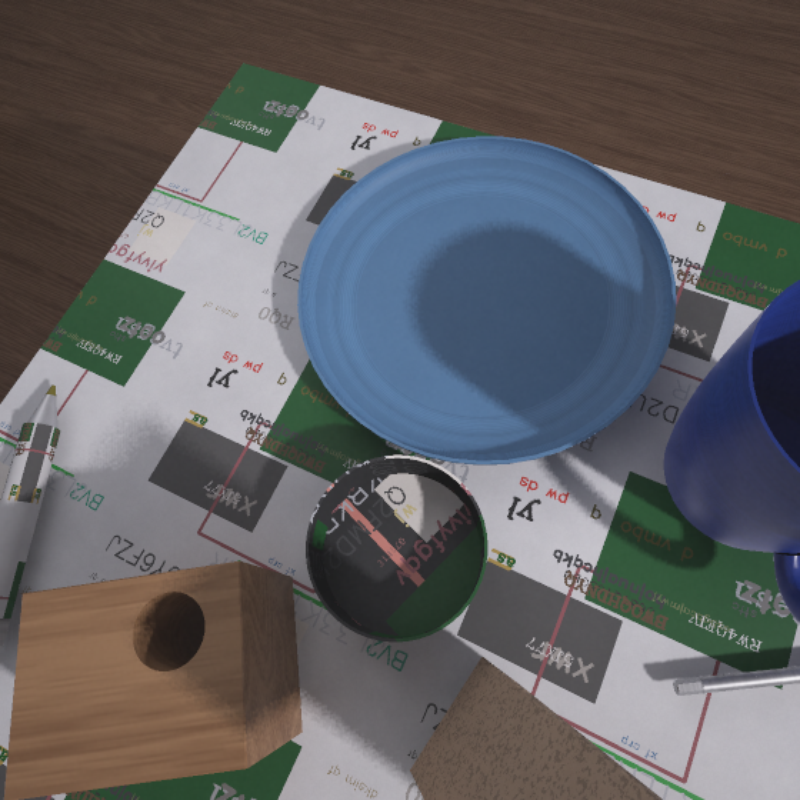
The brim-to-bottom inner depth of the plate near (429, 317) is 0.6 inches.
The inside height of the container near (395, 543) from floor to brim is 1.0 inches.
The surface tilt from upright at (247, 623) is 1°.
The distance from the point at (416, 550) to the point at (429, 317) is 4.8 inches.
